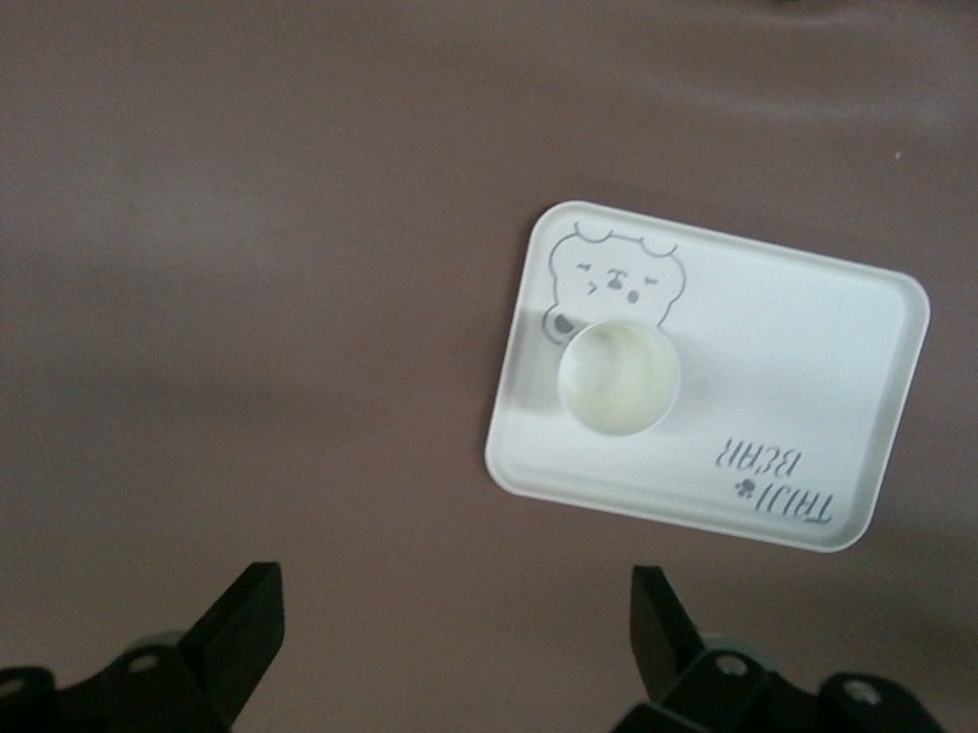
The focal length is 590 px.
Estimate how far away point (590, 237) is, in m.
0.43
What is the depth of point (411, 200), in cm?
43.1
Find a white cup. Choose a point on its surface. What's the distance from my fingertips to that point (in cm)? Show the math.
Where the fingertips would meet: pixel (456, 596), depth ≈ 16.4 cm
White cup: pixel (619, 365), depth ≈ 44.6 cm
Forward = object depth - fingertip depth = 44.6 - 16.4 = 28.2 cm
Right of the fingertips ≈ 10.5 cm
Down from the fingertips ≈ -6.8 cm
Straight-line distance = √(forward² + right² + down²) = √(28.2² + 10.5² + (-6.8)²) = 30.9 cm
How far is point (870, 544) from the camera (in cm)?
47.3
